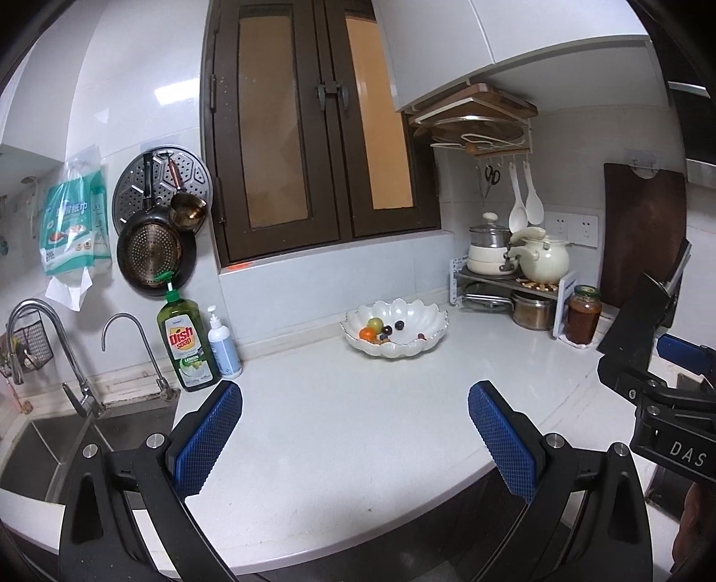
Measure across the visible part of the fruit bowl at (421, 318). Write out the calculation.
True size ≈ 27.7 cm
Edge pixels: (345, 334), (448, 322)
Apparent size = √((448 - 345)² + (334 - 322)²) = 104 px
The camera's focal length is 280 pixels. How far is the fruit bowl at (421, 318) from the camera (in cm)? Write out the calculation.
Depth = focal length · true size / apparent size = 280 · 27.7 / 104 = 74.6 cm
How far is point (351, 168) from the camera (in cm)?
78.5
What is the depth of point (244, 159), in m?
0.67
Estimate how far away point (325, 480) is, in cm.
35.0
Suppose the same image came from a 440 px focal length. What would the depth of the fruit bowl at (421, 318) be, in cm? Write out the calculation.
Depth = focal length · true size / apparent size = 440 · 27.7 / 104 = 117.2 cm
